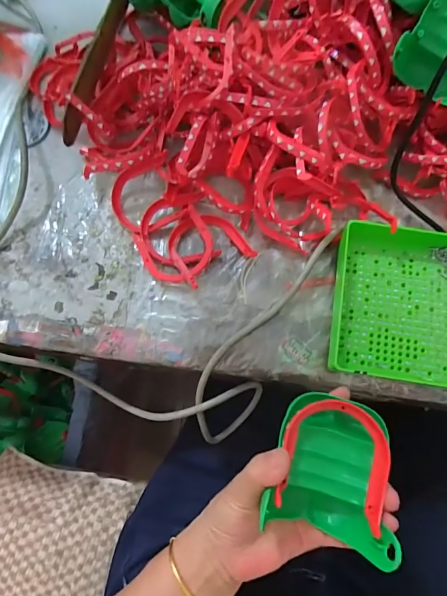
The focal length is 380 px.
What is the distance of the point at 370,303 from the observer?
37.2 centimetres

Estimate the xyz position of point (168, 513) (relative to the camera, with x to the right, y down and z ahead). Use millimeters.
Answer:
(-63, 245, 427)

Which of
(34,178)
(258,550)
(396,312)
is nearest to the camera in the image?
(258,550)

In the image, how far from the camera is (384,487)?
25.7 centimetres

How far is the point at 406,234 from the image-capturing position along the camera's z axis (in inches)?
15.21

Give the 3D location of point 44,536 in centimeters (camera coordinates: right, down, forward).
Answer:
(-21.7, 29.1, 45.6)

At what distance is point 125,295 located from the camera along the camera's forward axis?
38.9 cm

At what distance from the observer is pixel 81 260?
399 millimetres

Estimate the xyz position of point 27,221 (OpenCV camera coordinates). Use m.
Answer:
(-0.214, -0.084, 0.409)

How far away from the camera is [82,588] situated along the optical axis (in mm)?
443

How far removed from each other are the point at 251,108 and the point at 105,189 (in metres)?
0.185

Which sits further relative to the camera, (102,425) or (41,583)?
(102,425)

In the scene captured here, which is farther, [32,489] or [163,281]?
[32,489]

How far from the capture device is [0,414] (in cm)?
81.3

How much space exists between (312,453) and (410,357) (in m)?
0.147

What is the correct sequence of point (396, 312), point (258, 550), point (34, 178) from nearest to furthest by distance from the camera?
point (258, 550), point (396, 312), point (34, 178)

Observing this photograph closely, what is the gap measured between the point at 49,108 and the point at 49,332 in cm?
27.1

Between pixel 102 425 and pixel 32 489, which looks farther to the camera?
pixel 102 425

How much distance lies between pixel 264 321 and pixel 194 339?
0.236 feet

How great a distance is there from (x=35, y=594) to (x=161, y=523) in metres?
0.178

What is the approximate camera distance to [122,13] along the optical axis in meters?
0.449

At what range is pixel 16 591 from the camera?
0.444m

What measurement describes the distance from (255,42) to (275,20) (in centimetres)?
3.0
